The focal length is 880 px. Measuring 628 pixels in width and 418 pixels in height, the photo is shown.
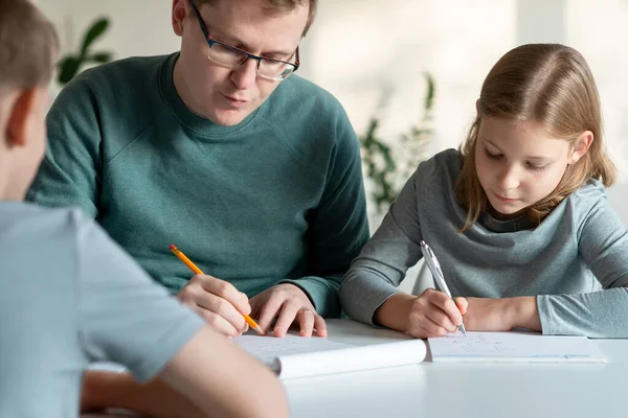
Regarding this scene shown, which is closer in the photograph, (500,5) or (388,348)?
(388,348)

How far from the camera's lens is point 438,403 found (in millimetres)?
1123

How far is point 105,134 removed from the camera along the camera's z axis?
5.66 ft

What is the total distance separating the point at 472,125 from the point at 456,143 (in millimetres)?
2205

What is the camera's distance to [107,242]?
26.8 inches

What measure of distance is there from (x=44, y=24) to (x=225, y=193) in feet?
3.39

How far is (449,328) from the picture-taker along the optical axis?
56.5 inches

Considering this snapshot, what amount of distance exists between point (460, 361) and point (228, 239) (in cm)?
63

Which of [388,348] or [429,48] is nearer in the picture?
[388,348]

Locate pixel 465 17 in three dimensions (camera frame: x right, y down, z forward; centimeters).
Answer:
(67, -85, 389)

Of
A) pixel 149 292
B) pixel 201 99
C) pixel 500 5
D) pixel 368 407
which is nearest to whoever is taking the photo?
pixel 149 292

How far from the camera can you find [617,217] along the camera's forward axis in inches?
66.6

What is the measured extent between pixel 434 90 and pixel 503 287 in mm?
2305

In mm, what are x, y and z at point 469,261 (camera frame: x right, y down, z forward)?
(311, 106, 1767)

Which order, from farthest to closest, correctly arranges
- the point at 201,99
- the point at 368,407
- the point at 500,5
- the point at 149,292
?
the point at 500,5 → the point at 201,99 → the point at 368,407 → the point at 149,292

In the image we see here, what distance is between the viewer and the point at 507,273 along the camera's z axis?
173 cm

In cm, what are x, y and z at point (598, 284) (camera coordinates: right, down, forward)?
(59, 16, 183)

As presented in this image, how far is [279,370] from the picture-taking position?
121 cm

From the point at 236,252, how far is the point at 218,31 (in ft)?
1.51

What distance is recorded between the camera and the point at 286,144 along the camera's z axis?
1.83 m

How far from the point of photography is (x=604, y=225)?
1.66 meters

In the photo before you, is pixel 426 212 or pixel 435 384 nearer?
pixel 435 384

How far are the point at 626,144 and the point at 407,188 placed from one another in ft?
7.45
